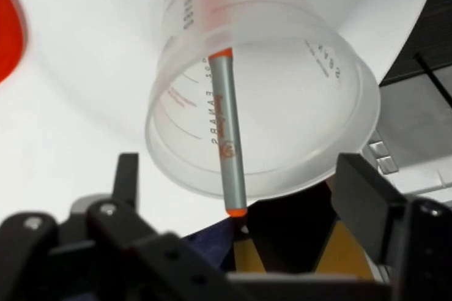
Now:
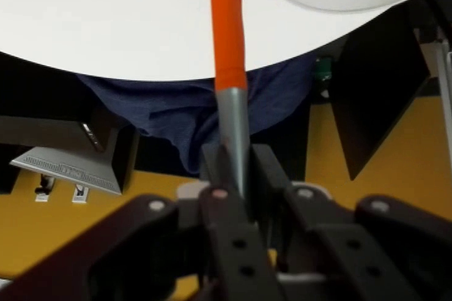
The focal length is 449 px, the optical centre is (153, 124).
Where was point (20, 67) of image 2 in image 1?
out of view
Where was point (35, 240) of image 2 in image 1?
out of view
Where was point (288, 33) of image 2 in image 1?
[209, 202]
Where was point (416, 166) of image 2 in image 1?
hidden
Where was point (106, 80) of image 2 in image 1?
hidden
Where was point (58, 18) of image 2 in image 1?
out of view
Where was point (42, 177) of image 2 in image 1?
out of view
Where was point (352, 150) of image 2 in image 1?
hidden
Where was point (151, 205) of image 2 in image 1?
on the gripper
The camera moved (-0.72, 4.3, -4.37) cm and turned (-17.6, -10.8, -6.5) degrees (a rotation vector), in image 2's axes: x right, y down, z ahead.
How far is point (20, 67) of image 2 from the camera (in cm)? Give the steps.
Match in image 1: out of view, so can't triangulate
Depth ≈ 147.7 cm
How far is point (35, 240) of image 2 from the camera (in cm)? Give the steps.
Match in image 1: out of view, so can't triangulate
Depth ≈ 189.1 cm
